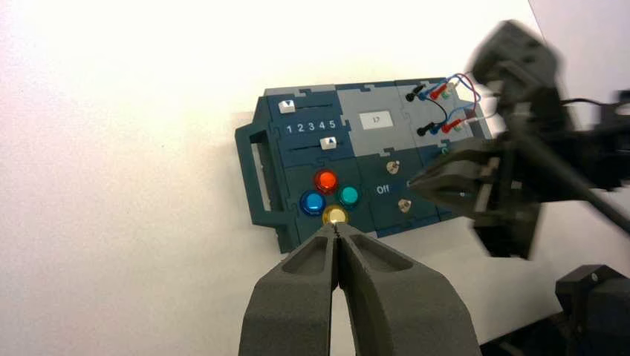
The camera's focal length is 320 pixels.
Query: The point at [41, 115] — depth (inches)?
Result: roughly 16.4 in
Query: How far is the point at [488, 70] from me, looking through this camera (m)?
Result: roughly 0.199 m
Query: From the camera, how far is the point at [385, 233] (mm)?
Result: roughly 410 mm
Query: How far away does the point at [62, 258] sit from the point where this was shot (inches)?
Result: roughly 15.0 in
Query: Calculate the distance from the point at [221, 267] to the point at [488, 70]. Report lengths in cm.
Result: roughly 37.4 cm
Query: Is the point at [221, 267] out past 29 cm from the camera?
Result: yes
